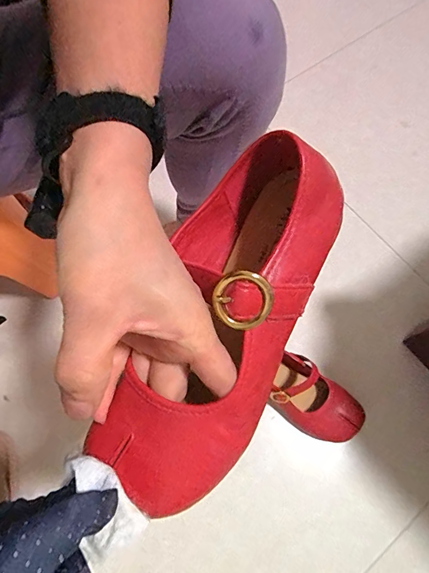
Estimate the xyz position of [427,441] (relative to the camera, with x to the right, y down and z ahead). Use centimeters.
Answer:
(38.0, 27.6, 66.7)

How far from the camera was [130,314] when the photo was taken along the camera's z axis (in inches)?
6.51

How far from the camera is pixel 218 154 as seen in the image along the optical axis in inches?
16.22

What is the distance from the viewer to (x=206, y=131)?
14.75 inches

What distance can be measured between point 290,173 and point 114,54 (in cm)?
11.8

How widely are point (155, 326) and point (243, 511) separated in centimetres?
55.3

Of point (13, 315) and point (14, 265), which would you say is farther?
point (13, 315)

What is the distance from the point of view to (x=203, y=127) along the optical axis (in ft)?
1.207

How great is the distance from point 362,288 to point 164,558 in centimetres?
60.4

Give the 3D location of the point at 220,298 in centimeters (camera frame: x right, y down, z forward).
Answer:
(0.3, 0.6, 19.2)

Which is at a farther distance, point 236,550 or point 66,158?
point 236,550

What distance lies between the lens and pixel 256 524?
0.595 m

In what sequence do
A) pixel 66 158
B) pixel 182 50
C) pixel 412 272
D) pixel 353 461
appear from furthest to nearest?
pixel 412 272, pixel 353 461, pixel 182 50, pixel 66 158

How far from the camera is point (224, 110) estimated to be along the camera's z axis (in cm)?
34.1

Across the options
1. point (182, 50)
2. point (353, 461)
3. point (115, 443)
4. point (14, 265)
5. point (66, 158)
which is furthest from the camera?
point (353, 461)

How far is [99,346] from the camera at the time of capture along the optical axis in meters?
0.157

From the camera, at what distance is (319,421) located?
623 millimetres

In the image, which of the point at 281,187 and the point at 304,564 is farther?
the point at 304,564

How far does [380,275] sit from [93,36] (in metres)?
0.722

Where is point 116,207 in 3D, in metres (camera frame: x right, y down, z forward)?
(-0.044, -0.035, 0.167)

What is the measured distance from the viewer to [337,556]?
0.589 m

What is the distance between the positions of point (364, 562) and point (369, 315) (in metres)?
0.418

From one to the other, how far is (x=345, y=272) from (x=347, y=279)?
15 mm
